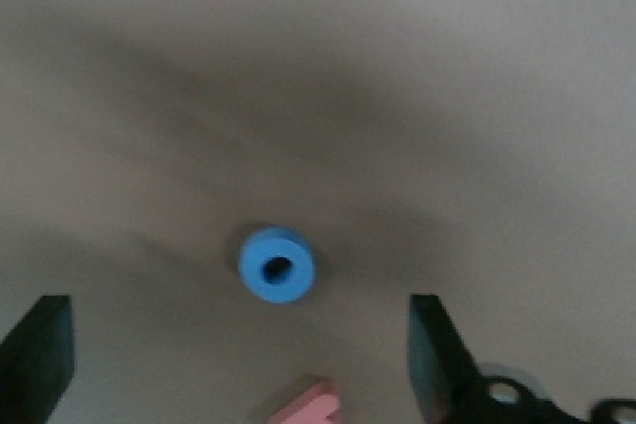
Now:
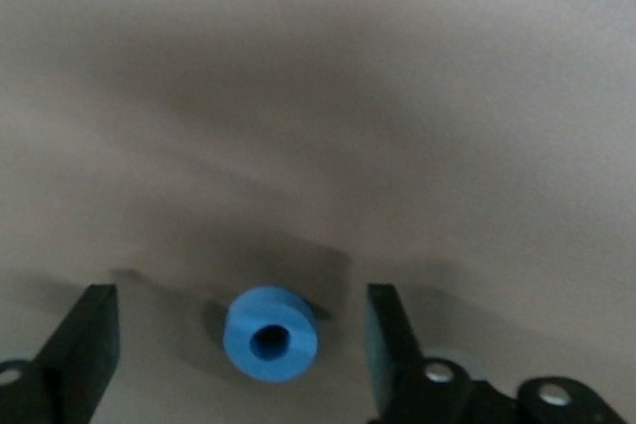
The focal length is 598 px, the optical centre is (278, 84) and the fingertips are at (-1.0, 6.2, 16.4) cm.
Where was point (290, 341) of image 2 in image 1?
[294, 270]
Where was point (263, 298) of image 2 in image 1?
[270, 236]
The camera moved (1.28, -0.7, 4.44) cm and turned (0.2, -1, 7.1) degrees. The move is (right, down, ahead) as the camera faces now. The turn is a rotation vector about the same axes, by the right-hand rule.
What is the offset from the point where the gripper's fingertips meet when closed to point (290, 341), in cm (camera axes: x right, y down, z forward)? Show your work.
Same point in image 1: (294, 270)
Lens distortion: small
With the camera's turn undone = (294, 270) rotated by (-0.2, 1, -7.1) degrees = (327, 268)
Shift in y = 268 - 341 = -73 px
Pixels from centre = 268 - 84 = 184 px
Depth = (focal length * move down - pixels from centre * move ahead) / shift = (598 * (-0.7) - 184 * 4.44) / (-73) = (-418.6 - 816.96) / (-73) = -1235.56 / (-73) = 16.9 cm
Right of the camera = (x - centre x) * depth / focal length = (290 - 278) * 16.9 / 598 = 0.3 cm
Down from the camera = (y - centre y) * depth / focal length = (341 - 84) * 16.9 / 598 = 7.3 cm
From the fingertips = (right, down, depth) - fingertips = (0.3, 7.3, 16.9) - (-1.0, 6.2, 16.4) = (1.3, 1.1, 0.5) cm
Would the fingertips close on that exact spot? maybe
